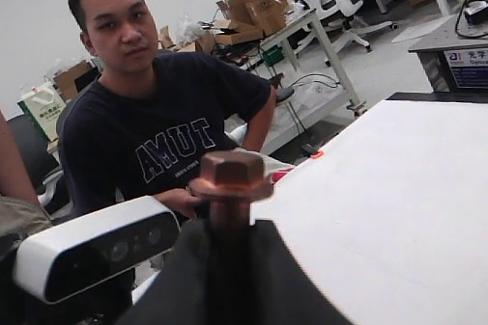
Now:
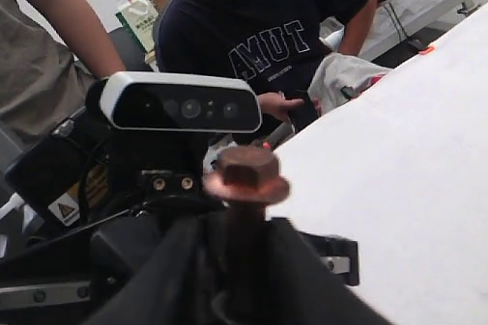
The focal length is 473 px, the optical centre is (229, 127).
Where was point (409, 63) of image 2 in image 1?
[303, 166]
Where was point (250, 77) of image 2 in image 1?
[158, 173]
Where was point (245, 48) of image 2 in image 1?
[153, 145]
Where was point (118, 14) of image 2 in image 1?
[20, 103]
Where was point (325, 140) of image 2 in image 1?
hidden
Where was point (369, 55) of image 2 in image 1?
[272, 146]
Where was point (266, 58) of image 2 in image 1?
[173, 154]
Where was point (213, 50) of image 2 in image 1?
[120, 148]
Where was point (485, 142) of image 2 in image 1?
[370, 246]
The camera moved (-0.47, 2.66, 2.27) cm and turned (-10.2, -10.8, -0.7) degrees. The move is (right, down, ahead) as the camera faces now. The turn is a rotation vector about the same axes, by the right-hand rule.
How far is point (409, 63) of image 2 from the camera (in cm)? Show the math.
Same point in image 1: (303, 166)
Lens distortion: small
Without the rotation = (303, 166) rotated by (10.2, 10.8, 0.7) degrees = (399, 83)
Disparity in y = 83 - 63 = 20 px
Pixels from centre = 83 - 127 = -44 px
Depth = (focal length * move down - pixels from centre * move ahead) / disparity = (473 * 2.66 - (-44) * 2.27) / 20 = (1258.18 - (-99.88)) / 20 = 1358.06 / 20 = 67.9 cm
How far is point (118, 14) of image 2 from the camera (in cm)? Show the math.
Same point in image 1: (20, 103)
Lens distortion: small
Without the rotation = (20, 103) rotated by (10.2, 10.8, 0.7) degrees = (117, 19)
Disparity in y = 19 - 14 = 5 px, too small to triangulate
Depth by eye: about 282.3 cm
